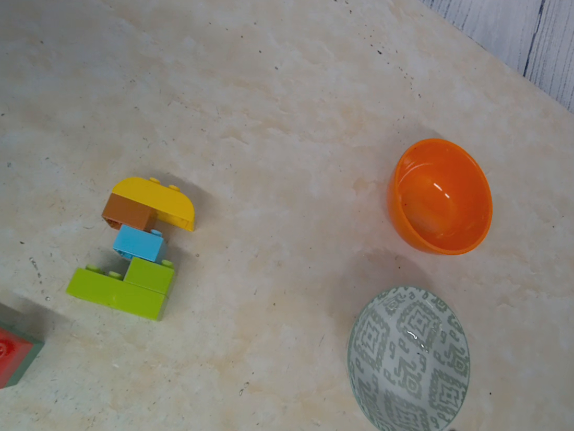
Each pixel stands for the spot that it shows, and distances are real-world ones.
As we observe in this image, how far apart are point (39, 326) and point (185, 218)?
0.430ft

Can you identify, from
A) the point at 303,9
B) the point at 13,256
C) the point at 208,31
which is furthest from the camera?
the point at 303,9

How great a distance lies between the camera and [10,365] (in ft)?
0.802

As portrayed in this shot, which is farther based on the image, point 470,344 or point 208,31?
point 208,31

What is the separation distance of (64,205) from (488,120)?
470mm

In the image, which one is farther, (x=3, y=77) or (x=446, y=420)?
(x=3, y=77)

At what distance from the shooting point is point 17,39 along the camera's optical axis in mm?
336

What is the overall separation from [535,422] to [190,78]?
1.597ft

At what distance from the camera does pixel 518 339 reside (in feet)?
1.181

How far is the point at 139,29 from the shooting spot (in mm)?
363

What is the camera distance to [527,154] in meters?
0.436

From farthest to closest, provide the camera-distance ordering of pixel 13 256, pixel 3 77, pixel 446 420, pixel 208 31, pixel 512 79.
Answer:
pixel 512 79 > pixel 208 31 > pixel 3 77 > pixel 13 256 > pixel 446 420

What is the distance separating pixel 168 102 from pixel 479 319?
0.377 metres

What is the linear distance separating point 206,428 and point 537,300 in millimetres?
378

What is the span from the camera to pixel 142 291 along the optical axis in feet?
0.889

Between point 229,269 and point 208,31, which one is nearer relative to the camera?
point 229,269

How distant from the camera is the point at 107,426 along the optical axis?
0.886 ft

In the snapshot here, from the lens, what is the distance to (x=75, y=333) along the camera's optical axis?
0.283m

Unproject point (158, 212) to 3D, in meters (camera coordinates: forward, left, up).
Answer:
(0.299, 0.103, 0.000)

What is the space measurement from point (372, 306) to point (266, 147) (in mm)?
177

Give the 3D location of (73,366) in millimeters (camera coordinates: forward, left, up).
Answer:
(277, 161, -108)

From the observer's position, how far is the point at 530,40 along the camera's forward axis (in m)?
0.450

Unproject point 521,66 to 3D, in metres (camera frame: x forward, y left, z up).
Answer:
(0.477, -0.329, 0.193)
